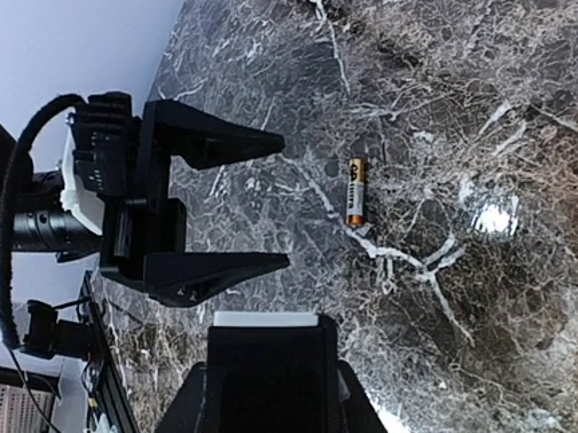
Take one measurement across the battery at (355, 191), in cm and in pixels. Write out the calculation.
Actual size ≈ 4.4 cm
Edge pixels: (355, 225), (357, 158)
Apparent size = √((357 − 355)² + (225 − 158)²) = 67 px
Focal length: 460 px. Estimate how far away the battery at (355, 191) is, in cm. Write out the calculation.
Distance = focal length × actual size ÷ apparent size = 460 × 4.4 ÷ 67 = 30.2 cm
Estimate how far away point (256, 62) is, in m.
0.479
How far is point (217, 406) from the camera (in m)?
0.069
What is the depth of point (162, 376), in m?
0.450
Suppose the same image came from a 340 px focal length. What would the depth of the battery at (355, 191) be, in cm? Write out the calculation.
Distance = focal length × actual size ÷ apparent size = 340 × 4.4 ÷ 67 = 22.3 cm
